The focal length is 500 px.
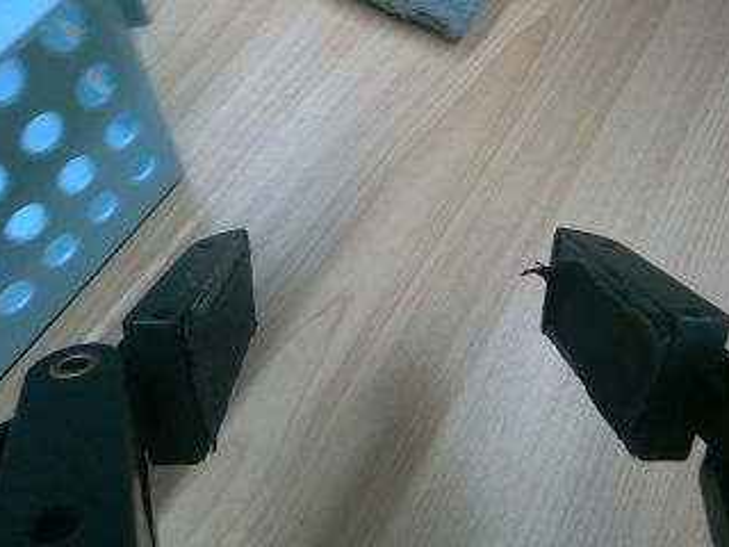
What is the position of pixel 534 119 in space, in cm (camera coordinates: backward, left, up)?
(-17.6, -6.1, 5.5)

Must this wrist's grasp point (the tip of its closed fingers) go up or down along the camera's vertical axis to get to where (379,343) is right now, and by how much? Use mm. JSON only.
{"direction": "down", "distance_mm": 25}

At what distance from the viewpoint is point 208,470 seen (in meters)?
0.13

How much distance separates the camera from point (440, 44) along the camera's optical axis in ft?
0.61

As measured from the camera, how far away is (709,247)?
0.16m

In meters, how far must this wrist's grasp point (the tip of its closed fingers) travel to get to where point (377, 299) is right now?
0.04

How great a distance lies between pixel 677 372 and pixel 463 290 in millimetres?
82

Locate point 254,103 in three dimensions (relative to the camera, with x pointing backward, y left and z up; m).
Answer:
(-0.171, 0.038, 0.059)

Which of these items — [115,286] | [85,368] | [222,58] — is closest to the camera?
[85,368]

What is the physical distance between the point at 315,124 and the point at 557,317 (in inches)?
4.23

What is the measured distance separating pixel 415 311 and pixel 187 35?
13.1cm

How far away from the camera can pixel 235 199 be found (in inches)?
6.19

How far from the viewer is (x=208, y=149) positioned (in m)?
0.16

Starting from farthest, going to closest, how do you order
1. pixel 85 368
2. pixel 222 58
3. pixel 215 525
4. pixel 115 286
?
pixel 222 58 → pixel 115 286 → pixel 215 525 → pixel 85 368

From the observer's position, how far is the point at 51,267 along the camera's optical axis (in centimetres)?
12.5

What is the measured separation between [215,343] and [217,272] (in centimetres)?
1.3

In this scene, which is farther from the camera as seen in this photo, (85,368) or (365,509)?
(365,509)

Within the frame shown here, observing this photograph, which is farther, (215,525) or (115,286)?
(115,286)

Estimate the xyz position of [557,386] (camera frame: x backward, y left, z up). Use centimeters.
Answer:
(-14.2, -5.6, -3.3)

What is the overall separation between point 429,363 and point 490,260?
0.127ft

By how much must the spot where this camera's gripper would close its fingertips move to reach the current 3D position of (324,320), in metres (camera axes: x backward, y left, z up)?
(-0.037, 0.017, -0.018)

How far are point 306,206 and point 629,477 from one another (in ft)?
0.40

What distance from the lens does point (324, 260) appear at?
152 mm

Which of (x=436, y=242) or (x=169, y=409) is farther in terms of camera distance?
(x=436, y=242)

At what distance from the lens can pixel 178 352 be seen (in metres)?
0.07

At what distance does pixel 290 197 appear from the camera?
159mm

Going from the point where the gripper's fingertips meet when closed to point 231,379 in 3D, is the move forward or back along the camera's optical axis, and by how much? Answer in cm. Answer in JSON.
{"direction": "back", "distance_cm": 2.0}
